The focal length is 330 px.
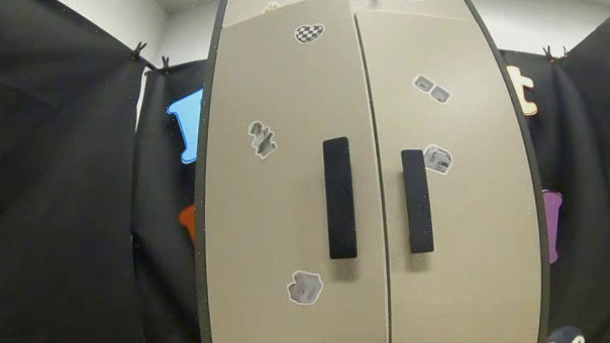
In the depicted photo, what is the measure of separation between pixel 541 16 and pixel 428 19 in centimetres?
227.0

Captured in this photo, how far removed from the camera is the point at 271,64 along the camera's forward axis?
478mm

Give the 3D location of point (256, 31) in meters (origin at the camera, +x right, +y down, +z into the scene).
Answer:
(-0.086, -0.280, 0.521)

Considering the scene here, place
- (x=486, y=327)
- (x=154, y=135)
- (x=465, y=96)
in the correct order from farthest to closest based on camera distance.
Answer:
(x=154, y=135)
(x=465, y=96)
(x=486, y=327)

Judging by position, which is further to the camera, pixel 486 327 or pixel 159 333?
pixel 159 333

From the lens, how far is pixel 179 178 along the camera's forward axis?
116.1cm

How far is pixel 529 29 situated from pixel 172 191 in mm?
2433

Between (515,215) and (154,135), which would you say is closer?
(515,215)

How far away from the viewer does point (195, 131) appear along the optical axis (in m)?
1.206

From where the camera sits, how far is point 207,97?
0.512 m

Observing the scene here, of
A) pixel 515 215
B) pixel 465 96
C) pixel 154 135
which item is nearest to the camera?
pixel 515 215

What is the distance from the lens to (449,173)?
380 millimetres

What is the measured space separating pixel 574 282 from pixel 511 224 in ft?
2.666

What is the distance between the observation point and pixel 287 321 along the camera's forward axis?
0.356m

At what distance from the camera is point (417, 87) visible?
1.357ft

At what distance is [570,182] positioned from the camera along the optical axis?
829 mm

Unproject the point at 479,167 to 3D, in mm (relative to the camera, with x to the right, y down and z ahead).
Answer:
(225, -11, 384)

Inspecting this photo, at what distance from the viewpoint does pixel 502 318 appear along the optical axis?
32.7 cm

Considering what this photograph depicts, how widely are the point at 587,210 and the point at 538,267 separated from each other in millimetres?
760

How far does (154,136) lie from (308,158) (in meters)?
1.013

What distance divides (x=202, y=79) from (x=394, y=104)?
1089 mm

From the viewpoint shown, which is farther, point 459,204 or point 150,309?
point 150,309

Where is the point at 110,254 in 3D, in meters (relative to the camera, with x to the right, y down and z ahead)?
(-0.641, 0.285, 0.902)
